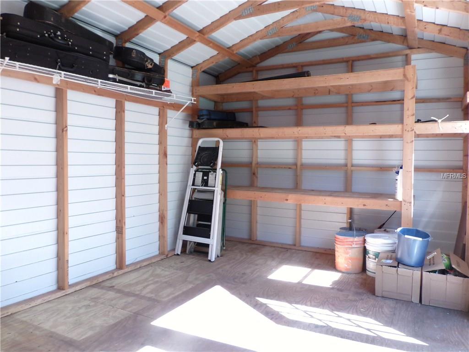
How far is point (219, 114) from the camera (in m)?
4.17
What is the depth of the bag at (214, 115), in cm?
423.4
